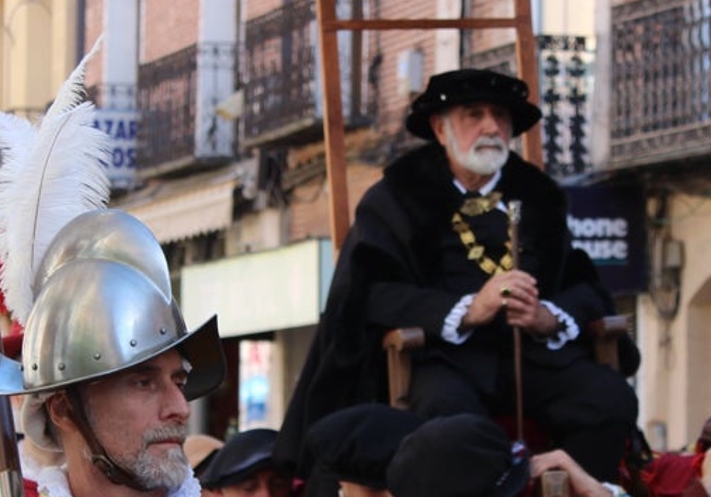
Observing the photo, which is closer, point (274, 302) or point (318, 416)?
point (318, 416)

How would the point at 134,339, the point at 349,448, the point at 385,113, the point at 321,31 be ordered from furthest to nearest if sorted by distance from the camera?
the point at 385,113 → the point at 321,31 → the point at 349,448 → the point at 134,339

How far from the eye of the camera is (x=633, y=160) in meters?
18.1

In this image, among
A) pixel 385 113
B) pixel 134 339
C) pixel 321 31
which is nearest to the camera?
pixel 134 339

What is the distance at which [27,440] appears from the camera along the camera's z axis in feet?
14.5

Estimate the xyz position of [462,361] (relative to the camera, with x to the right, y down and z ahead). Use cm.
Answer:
(28, 30, 733)

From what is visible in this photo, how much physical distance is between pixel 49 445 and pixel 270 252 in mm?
19016

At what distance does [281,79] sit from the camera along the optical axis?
23.4 metres

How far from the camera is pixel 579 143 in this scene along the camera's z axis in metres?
19.1

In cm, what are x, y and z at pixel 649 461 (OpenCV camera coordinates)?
(84, 60, 786)

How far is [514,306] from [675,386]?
11748mm

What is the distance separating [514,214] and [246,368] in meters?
18.3

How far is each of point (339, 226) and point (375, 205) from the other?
108 centimetres

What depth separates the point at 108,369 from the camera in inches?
163

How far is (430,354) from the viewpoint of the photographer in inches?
291

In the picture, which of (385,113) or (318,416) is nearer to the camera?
(318,416)

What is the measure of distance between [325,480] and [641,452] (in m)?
0.91

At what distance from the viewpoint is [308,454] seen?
786 cm

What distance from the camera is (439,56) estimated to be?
21.6 meters

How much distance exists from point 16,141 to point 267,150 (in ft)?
64.3

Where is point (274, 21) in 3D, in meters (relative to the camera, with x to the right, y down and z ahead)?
(-0.68, -1.92, 23.54)

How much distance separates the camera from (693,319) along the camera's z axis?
61.3 ft

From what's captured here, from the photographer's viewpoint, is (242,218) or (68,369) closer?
(68,369)
